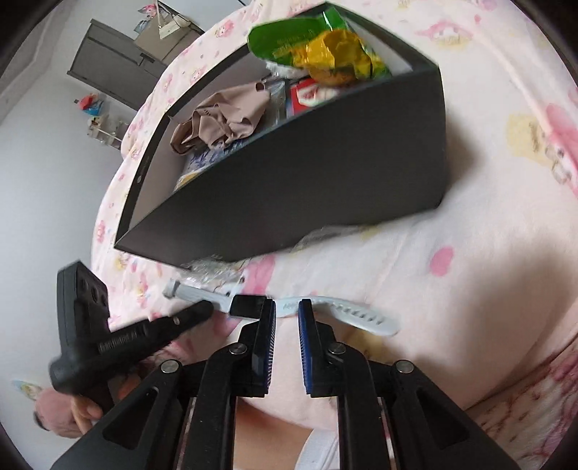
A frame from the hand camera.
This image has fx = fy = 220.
Q: What's the distance between the box located at (289, 188) and the beige cloth located at (224, 116)?
A: 16.7 centimeters.
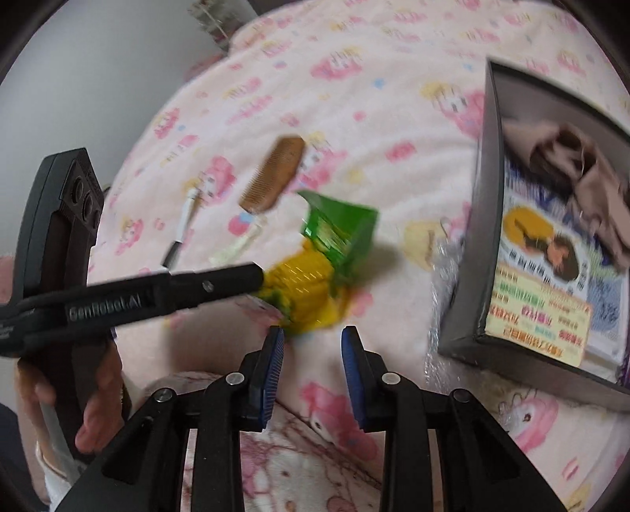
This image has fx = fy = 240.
Q: What's the distance between the spot at (439, 249) and the packet located at (331, 256)?
A: 8.4 centimeters.
